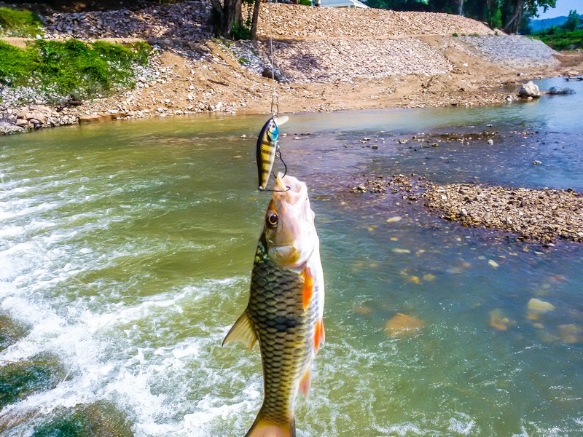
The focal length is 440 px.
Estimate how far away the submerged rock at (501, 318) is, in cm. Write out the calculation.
Opposite edges: (489, 322), (511, 322)
Physical size ≈ 27.9 cm
Size in the image = 511 − 489 = 22 px
Depth = focal length × physical size / size in the image = 440 × 27.9 / 22 = 558.0 cm
